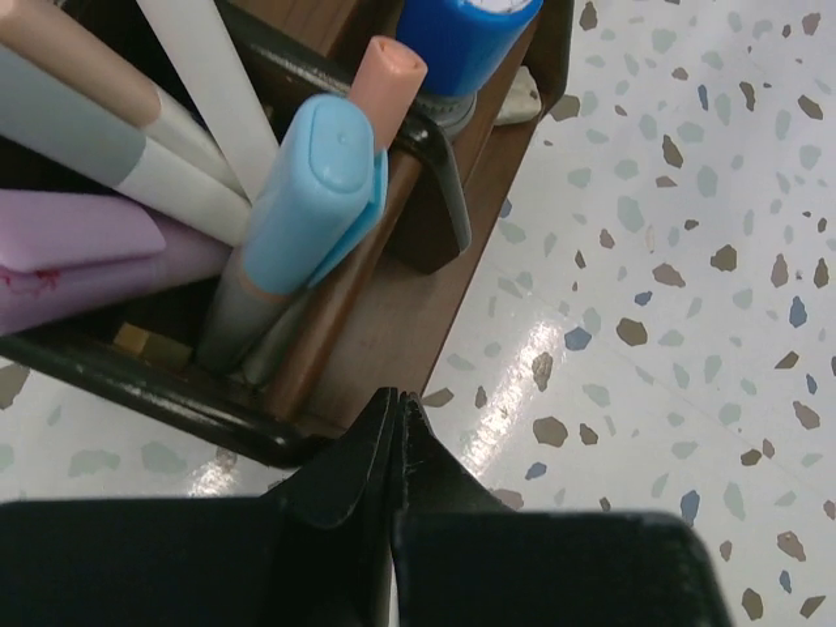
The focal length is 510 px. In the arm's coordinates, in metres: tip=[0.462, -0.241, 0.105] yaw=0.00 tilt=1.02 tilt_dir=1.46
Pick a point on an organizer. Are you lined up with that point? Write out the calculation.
Organizer: at (379, 319)
Where the gripper would land if lowered vertically: (371, 402)
Gap right in the image: about -0.002 m
Gap up in the image: about 0.030 m
Image right, in the arm's axes = (cos(yaw), sin(yaw)) = (cos(0.00), sin(0.00)) = (1.000, 0.000)
Image up, in the arm's axes = (-sin(yaw), cos(yaw)) = (0.000, 1.000)
Move = gap right * image right + gap up * image up = -0.002 * (1.000, 0.000) + 0.030 * (0.000, 1.000) = (-0.002, 0.030) m
Goal = tip + move = (0.462, -0.241) + (-0.002, 0.030) = (0.460, -0.211) m
Length of the move = sqrt((-0.002)^2 + 0.030^2) = 0.030 m
Lined up (within 0.02 m)? 0.030 >= 0.02, so no
